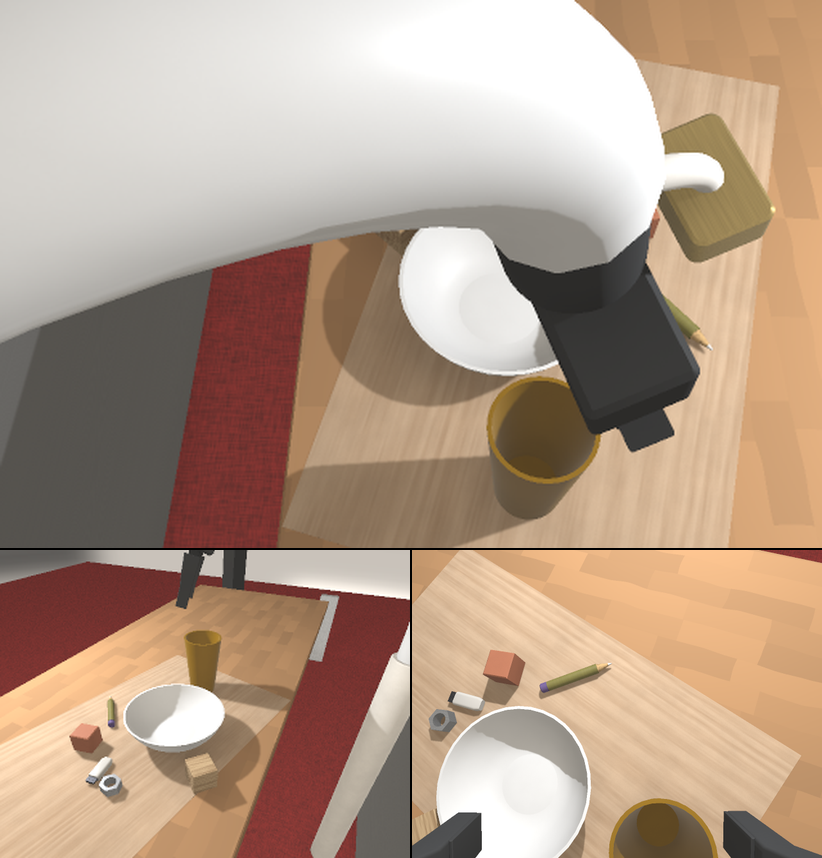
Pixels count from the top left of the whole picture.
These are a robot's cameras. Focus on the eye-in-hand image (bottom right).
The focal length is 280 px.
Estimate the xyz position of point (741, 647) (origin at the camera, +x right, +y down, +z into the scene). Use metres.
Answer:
(0.144, -0.066, 0.324)

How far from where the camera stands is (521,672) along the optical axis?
34.5cm

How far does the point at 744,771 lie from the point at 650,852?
12.8 centimetres

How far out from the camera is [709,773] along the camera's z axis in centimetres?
29.6

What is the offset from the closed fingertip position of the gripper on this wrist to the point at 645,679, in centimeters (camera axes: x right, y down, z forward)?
(3.9, -8.4, 20.8)

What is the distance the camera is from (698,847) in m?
0.210

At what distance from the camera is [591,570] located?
372 millimetres

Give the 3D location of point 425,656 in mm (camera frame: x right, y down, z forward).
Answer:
(-263, -66, 372)

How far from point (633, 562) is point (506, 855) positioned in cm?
37.5

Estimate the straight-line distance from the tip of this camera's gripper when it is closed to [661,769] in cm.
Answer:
19.1

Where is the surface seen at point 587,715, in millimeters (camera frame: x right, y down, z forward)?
(-35, 13, 326)

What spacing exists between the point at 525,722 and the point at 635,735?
0.408 feet

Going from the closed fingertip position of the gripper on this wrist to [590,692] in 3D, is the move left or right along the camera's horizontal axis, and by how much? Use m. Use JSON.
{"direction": "left", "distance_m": 0.026}

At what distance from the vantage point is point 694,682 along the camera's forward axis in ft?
1.051

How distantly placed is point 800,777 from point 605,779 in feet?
0.654

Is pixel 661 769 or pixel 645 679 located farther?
pixel 645 679

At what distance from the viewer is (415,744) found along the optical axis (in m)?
0.343

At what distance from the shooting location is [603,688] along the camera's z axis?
0.331 metres

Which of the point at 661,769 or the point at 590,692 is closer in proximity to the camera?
the point at 661,769

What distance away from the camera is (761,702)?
30.7 cm

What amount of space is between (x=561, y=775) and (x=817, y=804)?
262 mm

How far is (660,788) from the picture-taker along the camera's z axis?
29.8 centimetres

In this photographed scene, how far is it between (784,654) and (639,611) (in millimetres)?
175
